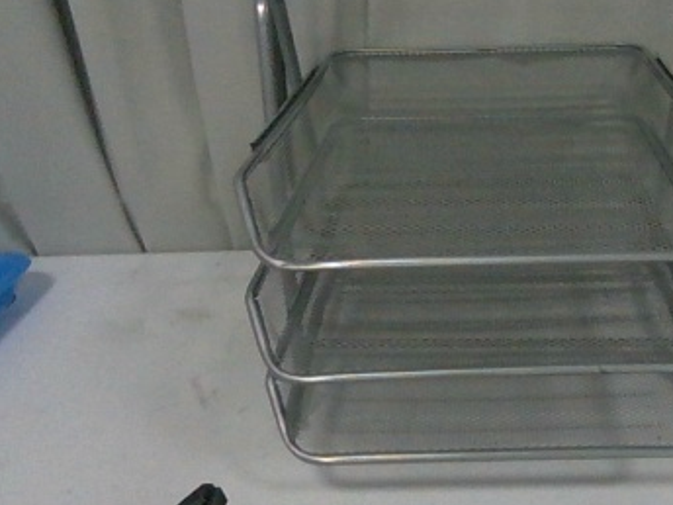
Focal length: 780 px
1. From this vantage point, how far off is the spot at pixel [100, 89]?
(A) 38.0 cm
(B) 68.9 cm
B
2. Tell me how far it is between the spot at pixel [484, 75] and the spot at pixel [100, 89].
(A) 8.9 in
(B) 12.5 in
B
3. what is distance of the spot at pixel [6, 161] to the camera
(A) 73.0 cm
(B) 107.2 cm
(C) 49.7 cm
A
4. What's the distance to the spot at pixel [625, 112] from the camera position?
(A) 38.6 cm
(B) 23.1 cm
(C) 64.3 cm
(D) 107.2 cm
C
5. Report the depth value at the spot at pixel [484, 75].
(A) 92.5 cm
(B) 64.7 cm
B
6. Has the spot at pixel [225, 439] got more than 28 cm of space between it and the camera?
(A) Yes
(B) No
A
